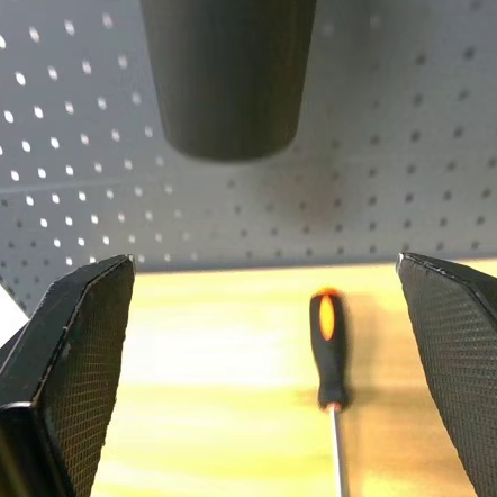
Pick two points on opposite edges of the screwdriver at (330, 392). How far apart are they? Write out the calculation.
Real size ≈ 1.7 cm
Opposite edges: (318, 393), (346, 392)
Size in pixels = sqrt((346 - 318)^2 + (393 - 392)^2) = 28 px
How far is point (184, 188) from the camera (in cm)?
35.1
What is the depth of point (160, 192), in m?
0.358
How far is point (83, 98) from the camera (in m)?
0.303
